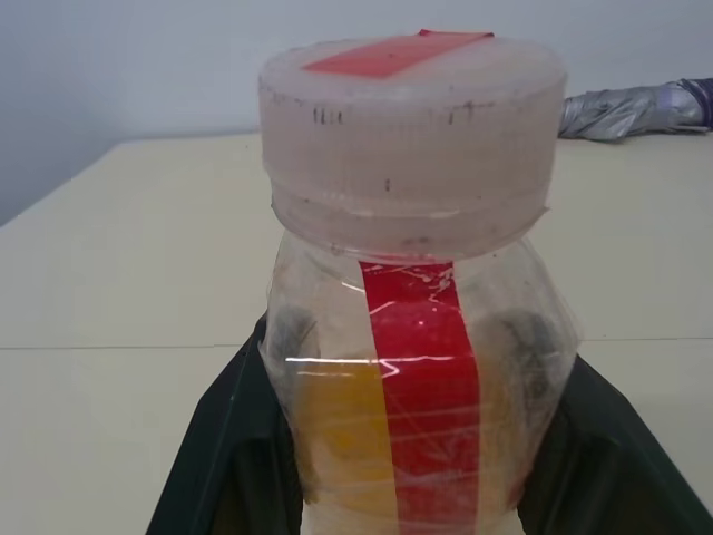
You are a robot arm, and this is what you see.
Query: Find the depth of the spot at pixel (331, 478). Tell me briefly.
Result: Around 6.6 cm.
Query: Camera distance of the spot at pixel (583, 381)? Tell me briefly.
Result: Roughly 6.9 cm from the viewpoint.
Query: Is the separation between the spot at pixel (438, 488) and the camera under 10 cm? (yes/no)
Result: Yes
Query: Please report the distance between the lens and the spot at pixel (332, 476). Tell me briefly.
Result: About 6.6 cm.
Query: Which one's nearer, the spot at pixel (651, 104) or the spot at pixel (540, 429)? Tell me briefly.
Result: I'd say the spot at pixel (540, 429).
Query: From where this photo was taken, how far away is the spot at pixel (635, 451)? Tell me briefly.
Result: Roughly 6.0 cm.
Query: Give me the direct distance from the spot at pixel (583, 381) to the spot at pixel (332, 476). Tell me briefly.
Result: They're about 4.2 cm apart.
